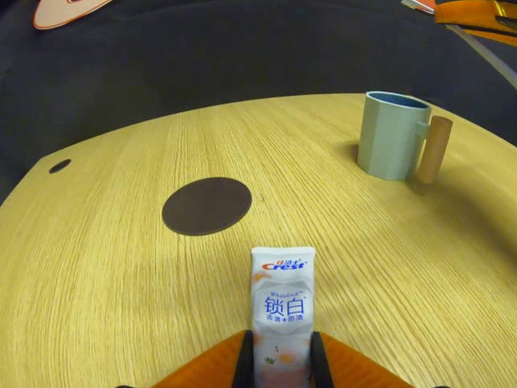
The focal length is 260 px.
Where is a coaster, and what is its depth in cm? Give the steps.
Pixel: (207, 205)
Edge pixels: (161, 216), (251, 196)
Span in the image = sqrt((251 - 161)^2 + (216 - 196)^2) = 92 px
True span: about 10.1 cm
Depth = focal length * true span / span in the image = 260 * 10.1 / 92 = 28.5 cm
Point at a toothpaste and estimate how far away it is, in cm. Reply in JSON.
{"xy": [283, 325], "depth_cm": 12.7}
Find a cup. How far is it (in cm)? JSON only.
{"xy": [391, 136], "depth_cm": 26.1}
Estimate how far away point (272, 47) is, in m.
0.467
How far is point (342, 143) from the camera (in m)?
0.380
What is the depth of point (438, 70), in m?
0.618
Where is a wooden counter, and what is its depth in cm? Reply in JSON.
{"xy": [90, 293], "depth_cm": 17.7}
